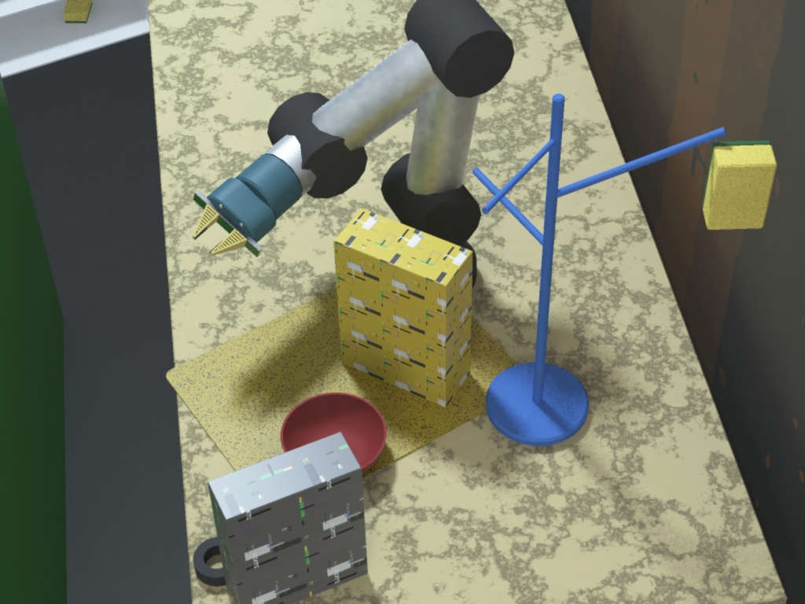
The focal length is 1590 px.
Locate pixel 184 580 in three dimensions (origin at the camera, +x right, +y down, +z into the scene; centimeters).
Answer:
(-39.8, 50.7, 290.5)

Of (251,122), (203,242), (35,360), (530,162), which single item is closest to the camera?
(530,162)

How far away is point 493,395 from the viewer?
6.608 feet

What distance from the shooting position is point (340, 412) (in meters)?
1.993

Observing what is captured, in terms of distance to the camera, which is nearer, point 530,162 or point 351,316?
point 530,162

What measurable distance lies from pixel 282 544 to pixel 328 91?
3.033 feet

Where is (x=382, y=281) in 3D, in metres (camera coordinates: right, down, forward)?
(-0.024, -0.025, 1.910)

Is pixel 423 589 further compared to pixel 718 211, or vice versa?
pixel 423 589

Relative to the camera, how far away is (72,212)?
3567mm

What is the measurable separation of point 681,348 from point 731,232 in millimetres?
165

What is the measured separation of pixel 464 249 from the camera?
1893 mm

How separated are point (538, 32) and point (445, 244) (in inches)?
29.78

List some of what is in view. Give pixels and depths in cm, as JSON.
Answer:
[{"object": "box", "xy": [404, 306], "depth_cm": 192.1}, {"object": "sponge", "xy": [738, 185], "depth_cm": 169.4}]

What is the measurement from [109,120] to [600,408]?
2078mm

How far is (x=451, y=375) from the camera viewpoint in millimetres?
1993

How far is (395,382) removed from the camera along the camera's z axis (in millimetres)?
2039

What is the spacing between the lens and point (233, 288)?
2172 mm

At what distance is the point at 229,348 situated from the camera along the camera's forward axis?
2094 millimetres
